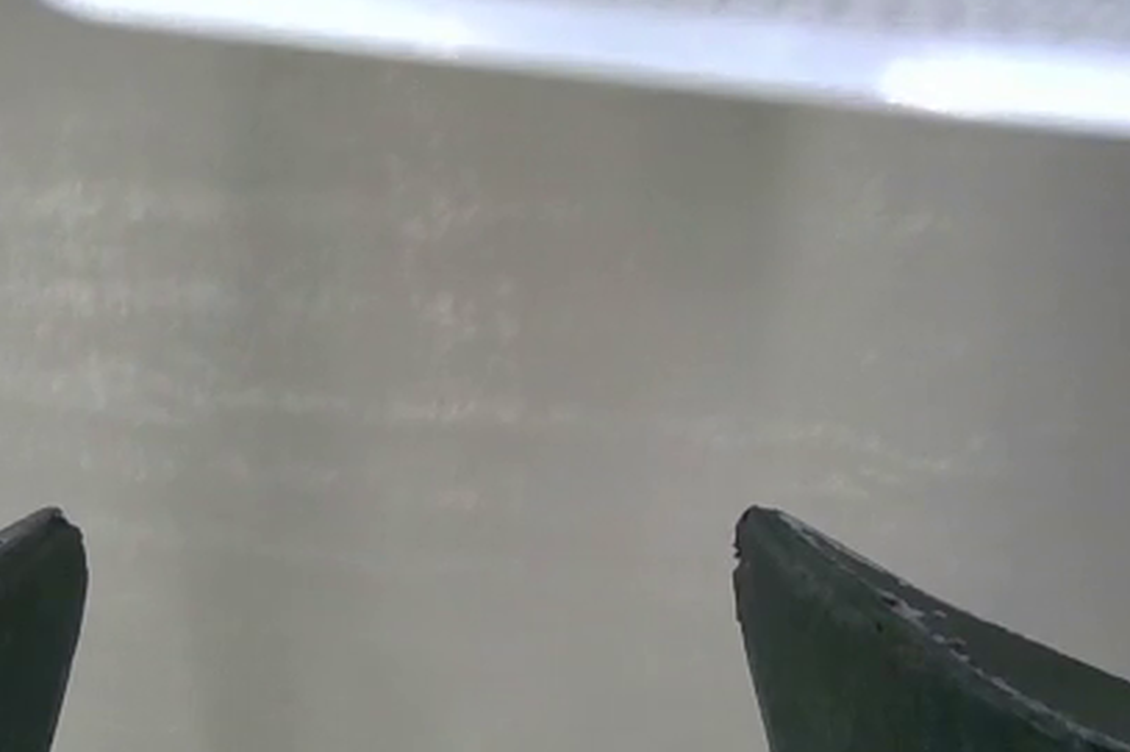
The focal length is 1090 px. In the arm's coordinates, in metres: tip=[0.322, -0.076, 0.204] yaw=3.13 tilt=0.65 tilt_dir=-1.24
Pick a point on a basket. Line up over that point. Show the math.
Basket: pixel (1050, 15)
Going straight down, the gripper lands at: (577, 294)
Offset right in the picture ≈ 0.097 m
Offset up in the picture ≈ 0.074 m
Picture right, in the arm's axes = (cos(yaw), sin(yaw)) = (cos(3.13), sin(3.13)) = (-1.000, 0.012)
Picture up, in the arm's axes = (-sin(yaw), cos(yaw)) = (-0.012, -1.000)
Move = offset right × picture right + offset up × picture up = 0.097 × (-1.000, 0.012) + 0.074 × (-0.012, -1.000) = (-0.098, -0.073) m
Goal = tip + move = (0.322, -0.076) + (-0.098, -0.073) = (0.224, -0.149) m
Length of the move = √((-0.098)² + (-0.073)²) = 0.122 m
Lined up before moving (within 0.02 m)? 0.122 ≥ 0.02, so no
